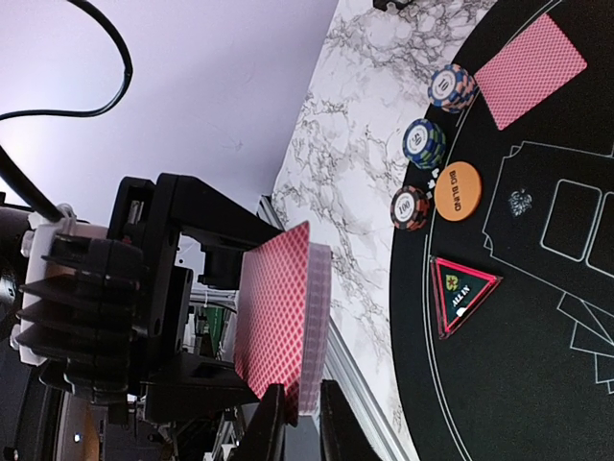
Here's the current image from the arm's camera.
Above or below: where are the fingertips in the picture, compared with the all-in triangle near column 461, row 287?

below

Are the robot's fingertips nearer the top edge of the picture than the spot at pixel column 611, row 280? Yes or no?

no

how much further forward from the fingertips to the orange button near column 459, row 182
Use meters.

0.17 meters

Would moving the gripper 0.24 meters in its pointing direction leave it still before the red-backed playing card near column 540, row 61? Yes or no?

no

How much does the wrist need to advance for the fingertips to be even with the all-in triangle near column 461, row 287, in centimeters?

12 centimeters

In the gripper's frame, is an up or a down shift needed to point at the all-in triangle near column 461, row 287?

down

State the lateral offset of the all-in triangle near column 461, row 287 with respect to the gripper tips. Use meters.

right: 0.12 meters

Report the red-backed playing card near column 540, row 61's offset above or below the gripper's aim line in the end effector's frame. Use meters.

up: 0.12 meters

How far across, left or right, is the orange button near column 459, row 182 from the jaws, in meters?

right: 0.13 meters

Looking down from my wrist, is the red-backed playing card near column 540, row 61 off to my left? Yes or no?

no

